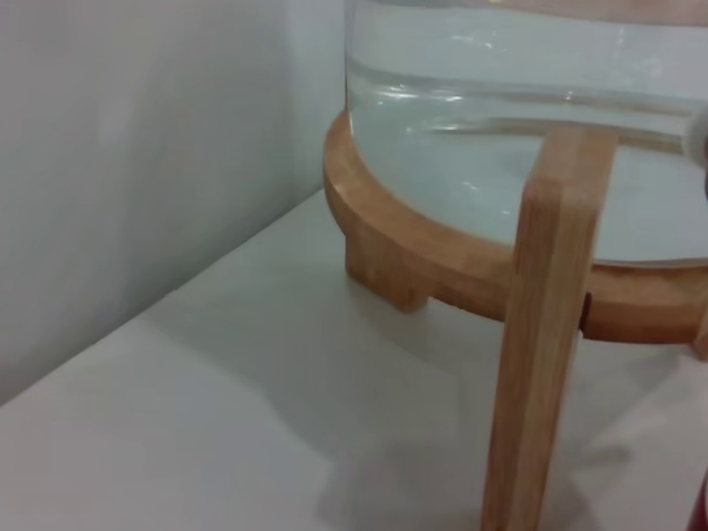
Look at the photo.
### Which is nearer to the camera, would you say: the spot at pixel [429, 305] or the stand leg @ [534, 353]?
the stand leg @ [534, 353]

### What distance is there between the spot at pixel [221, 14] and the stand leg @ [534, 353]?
roughly 0.215 m

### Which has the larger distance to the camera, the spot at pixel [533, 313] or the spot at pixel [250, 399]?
the spot at pixel [250, 399]

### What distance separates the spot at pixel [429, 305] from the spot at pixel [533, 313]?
roughly 0.183 m

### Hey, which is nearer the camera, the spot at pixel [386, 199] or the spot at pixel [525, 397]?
the spot at pixel [525, 397]

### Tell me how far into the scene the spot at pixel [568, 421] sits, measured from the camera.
roughly 0.288 m

